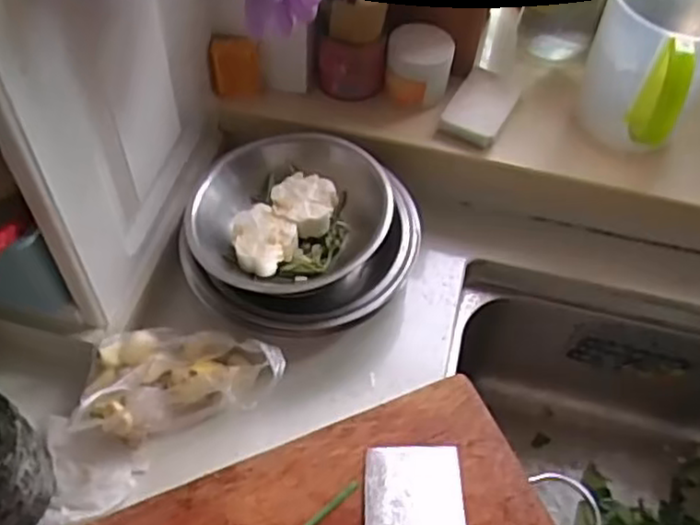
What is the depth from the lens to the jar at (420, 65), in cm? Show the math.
Edge pixels: (420, 23), (420, 107)
Actual span parallel to the image plane: about 8.8 cm
Apparent span = 107 - 23 = 84 px
Focal length: about 710 px
Distance = focal length * actual span / apparent span = 710 * 8.8 / 84 = 74.4 cm
